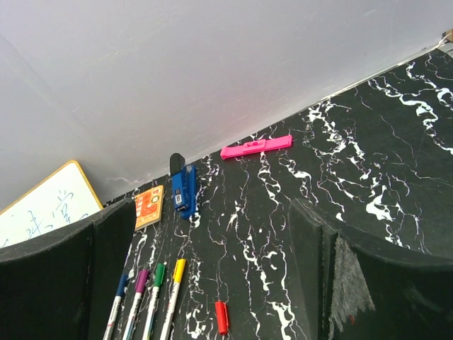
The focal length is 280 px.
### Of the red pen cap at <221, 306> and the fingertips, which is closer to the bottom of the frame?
The red pen cap at <221, 306> is nearer the bottom of the frame than the fingertips.

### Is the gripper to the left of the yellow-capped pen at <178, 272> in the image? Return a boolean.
false

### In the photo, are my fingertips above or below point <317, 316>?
The fingertips appear above point <317, 316> in the photo.

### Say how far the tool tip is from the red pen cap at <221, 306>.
I estimate 290 millimetres.

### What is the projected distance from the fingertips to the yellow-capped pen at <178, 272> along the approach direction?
About 85 millimetres along the axis.

